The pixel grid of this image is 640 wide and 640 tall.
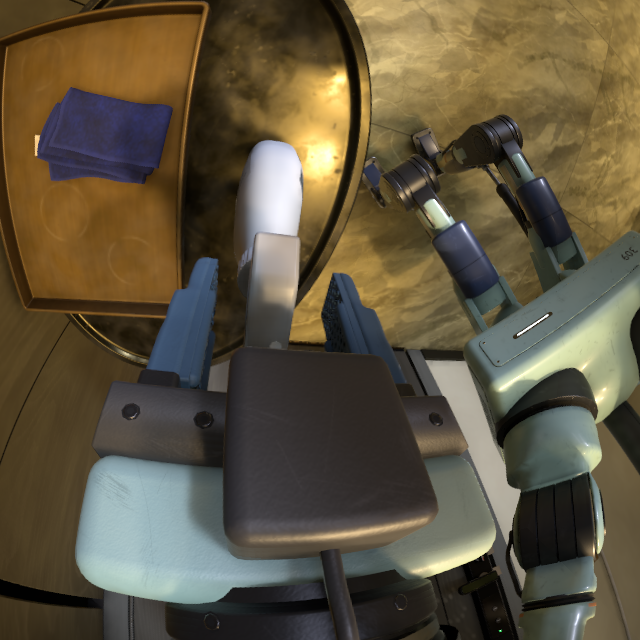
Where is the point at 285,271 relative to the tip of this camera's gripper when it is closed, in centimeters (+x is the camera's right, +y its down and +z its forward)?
(1.1, -0.2, -3.8)

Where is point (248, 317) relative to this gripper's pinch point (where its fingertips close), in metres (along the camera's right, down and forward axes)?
(-0.004, 0.015, -0.035)

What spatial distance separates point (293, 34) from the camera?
0.661ft

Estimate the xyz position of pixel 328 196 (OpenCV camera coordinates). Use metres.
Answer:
(0.009, -0.136, 0.319)

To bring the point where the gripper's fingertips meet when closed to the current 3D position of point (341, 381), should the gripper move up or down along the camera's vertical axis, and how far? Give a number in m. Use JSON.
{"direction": "down", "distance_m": 0.027}

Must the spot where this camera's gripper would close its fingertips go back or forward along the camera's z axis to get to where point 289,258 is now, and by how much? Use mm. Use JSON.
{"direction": "back", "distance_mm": 36}

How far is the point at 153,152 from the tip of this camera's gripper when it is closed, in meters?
0.209

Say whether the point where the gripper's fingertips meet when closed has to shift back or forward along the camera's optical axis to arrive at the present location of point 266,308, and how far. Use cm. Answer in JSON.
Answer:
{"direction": "back", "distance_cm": 3.6}

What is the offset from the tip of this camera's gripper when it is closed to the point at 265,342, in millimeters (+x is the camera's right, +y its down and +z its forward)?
(2, 26, -29)

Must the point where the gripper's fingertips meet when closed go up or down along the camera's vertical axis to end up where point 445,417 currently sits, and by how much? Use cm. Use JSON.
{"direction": "down", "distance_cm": 4.4}

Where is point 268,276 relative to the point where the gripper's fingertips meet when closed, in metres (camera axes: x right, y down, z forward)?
(0.005, 0.000, -0.040)

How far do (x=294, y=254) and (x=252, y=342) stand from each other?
0.132ft

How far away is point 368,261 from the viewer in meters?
1.042

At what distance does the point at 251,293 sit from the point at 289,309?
1.6 cm

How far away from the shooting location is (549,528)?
199 mm

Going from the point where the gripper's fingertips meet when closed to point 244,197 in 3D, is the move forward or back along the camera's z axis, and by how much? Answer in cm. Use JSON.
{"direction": "forward", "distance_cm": 3.8}

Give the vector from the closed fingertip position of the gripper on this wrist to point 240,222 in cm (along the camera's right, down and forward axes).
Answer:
(-2.9, -4.9, 3.8)

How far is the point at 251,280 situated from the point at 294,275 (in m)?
0.017

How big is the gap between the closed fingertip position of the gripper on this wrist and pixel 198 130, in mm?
220

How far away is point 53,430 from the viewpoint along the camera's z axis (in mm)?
366
